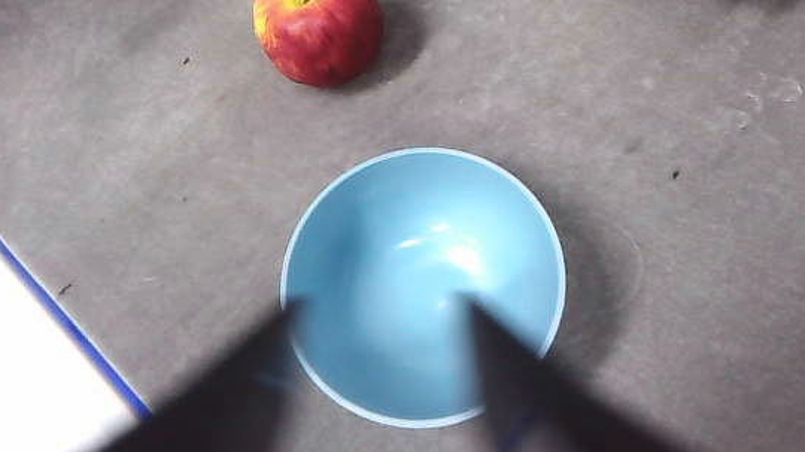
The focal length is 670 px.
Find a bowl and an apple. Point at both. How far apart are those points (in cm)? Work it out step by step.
Bowl: pixel (424, 228), depth ~ 33.9 cm
Apple: pixel (318, 17), depth ~ 35.5 cm
Offset across the image ~ 12.3 cm
Depth offset = 35.5 - 33.9 = 1.6 cm
Total distance = sqrt(offset across the image**2 + depth offset**2) = sqrt(12.3**2 + 1.6**2) = 12.4 cm
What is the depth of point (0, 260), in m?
0.395
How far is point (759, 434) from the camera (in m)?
0.277
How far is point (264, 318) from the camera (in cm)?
34.7
